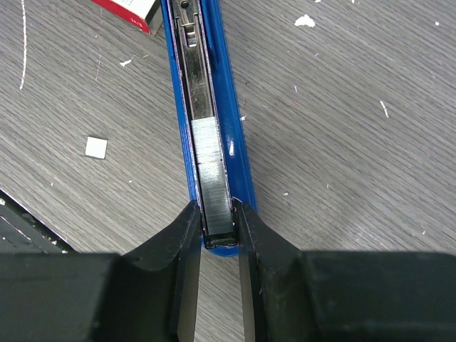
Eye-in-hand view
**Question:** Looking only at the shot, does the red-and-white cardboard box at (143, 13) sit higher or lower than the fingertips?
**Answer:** higher

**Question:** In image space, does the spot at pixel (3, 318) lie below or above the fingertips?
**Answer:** below

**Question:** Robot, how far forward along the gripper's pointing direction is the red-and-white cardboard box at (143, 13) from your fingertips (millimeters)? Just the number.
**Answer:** 78

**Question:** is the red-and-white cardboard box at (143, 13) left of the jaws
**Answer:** yes

